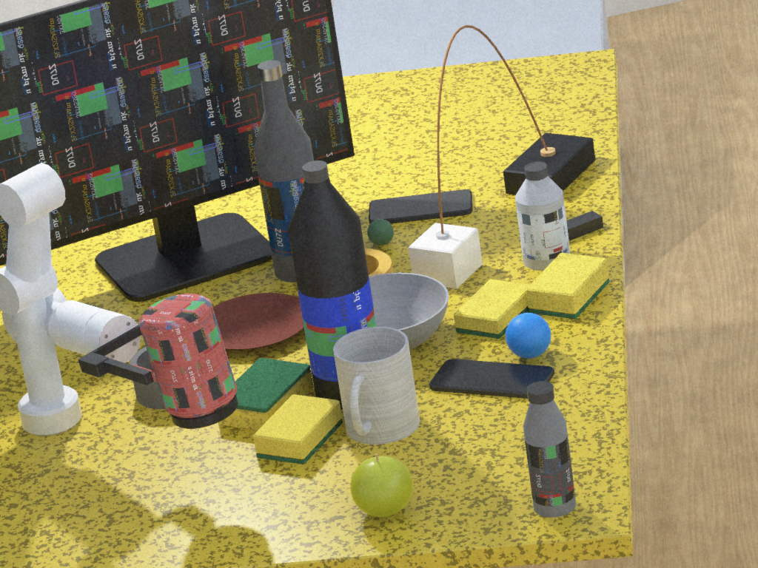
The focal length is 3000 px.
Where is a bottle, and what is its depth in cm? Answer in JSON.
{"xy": [541, 218], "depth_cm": 390.8}
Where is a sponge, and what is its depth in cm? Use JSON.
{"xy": [568, 285], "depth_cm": 381.7}
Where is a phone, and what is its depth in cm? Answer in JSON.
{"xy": [421, 206], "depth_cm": 414.6}
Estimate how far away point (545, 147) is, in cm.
417.0
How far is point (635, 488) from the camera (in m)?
4.73
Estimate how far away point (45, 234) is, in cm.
360.5
